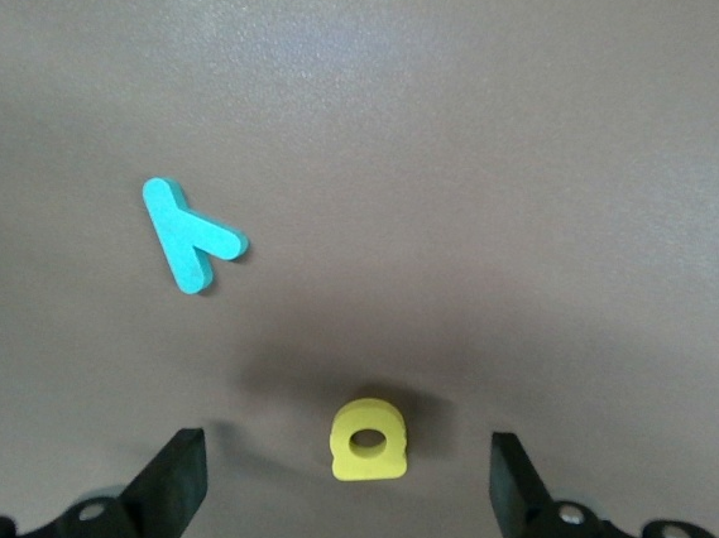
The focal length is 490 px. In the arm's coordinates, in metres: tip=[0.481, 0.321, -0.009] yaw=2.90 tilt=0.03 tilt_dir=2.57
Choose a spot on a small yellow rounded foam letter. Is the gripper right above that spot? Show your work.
Small yellow rounded foam letter: at (358, 462)
Spot straight below the gripper: (352, 443)
Error right in the picture: about 0.002 m
Error up in the picture: about -0.004 m
Picture right, in the arm's axes = (cos(yaw), sin(yaw)) = (cos(2.90), sin(2.90)) = (-0.971, 0.239)
Picture up, in the arm's axes = (-sin(yaw), cos(yaw)) = (-0.239, -0.971)
Move = error right * picture right + error up * picture up = 0.002 * (-0.971, 0.239) + (-0.004) * (-0.239, -0.971) = (-0.001, 0.004) m
New position = tip + move = (0.481, 0.321) + (-0.001, 0.004) = (0.480, 0.325) m
Distance to move = sqrt((-0.001)^2 + 0.004^2) = 0.004 m
Lined up (within 0.02 m)? 0.004 < 0.02, so yes
